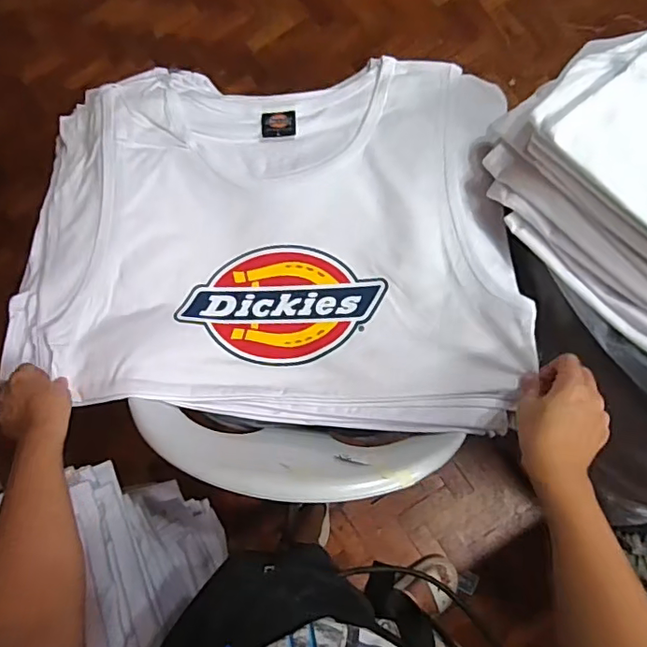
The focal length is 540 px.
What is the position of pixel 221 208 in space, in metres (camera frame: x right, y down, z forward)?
(-0.120, -0.134, 0.631)

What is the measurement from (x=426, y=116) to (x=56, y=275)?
452 mm

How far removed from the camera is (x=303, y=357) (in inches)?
23.81

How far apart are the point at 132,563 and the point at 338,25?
4.530ft

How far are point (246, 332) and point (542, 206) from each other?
332 millimetres

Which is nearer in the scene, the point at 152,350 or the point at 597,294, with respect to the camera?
the point at 597,294

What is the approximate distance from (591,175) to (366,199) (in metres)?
0.222

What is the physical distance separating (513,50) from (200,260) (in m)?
1.175

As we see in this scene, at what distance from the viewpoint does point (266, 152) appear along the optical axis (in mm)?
642

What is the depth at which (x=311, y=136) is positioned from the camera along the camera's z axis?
0.642 m

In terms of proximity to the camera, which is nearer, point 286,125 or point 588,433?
point 588,433

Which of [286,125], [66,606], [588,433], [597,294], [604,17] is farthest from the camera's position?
[604,17]

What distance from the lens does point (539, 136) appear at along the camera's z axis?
0.502 m

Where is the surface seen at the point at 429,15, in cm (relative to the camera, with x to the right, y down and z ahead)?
(26.9, -79.2, 146.1)

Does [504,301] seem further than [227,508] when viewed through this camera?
No

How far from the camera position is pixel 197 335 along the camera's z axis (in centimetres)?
60.6

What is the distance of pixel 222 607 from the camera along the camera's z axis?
0.388 metres

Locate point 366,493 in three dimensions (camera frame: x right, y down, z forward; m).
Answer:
(0.038, 0.153, 0.483)

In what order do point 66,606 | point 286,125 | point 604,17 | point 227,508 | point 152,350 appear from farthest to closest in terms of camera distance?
1. point 604,17
2. point 227,508
3. point 286,125
4. point 152,350
5. point 66,606

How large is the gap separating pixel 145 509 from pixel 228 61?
3.869 ft

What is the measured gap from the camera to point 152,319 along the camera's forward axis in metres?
0.600

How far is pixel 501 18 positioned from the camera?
1452 millimetres

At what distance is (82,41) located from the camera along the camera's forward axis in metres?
1.440
